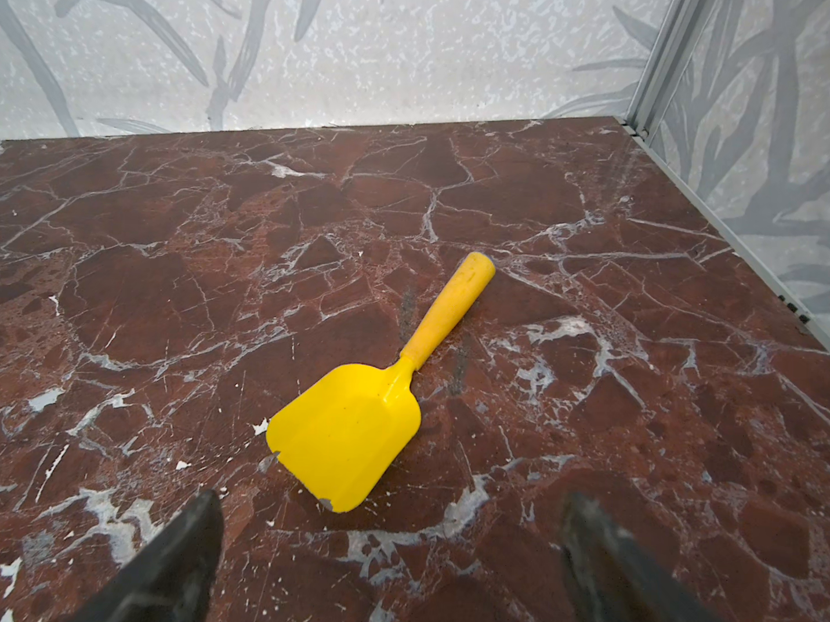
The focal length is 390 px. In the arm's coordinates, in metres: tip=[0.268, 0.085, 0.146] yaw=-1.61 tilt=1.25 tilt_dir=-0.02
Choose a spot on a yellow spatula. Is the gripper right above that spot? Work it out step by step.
Yellow spatula: at (340, 432)
Spot straight below the gripper: (398, 608)
Offset right in the picture ≈ -0.032 m
Offset up in the picture ≈ 0.079 m
Picture right, in the arm's axes = (cos(yaw), sin(yaw)) = (cos(-1.61), sin(-1.61)) = (-0.039, -0.999)
Picture up, in the arm's axes = (-sin(yaw), cos(yaw)) = (0.999, -0.039)
Move = offset right × picture right + offset up × picture up = -0.032 × (-0.039, -0.999) + 0.079 × (0.999, -0.039) = (0.080, 0.029) m
Goal = tip + move = (0.268, 0.085) + (0.080, 0.029) = (0.348, 0.114) m
Length of the move = √(0.080² + 0.029²) = 0.085 m
Lined up (within 0.02 m)? 0.085 ≥ 0.02, so no
